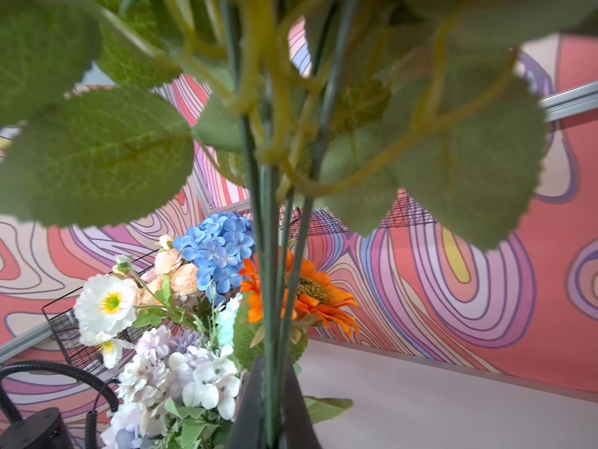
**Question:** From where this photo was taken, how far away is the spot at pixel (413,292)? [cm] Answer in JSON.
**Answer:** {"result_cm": 62.2}

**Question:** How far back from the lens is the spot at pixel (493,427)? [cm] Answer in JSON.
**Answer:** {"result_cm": 46.3}

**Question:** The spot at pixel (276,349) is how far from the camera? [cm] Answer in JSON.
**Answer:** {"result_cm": 6.7}

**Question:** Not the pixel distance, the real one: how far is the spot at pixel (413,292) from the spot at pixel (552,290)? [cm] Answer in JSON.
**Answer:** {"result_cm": 22.2}

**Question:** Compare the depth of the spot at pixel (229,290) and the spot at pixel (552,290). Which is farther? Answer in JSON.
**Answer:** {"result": "spot at pixel (552,290)"}

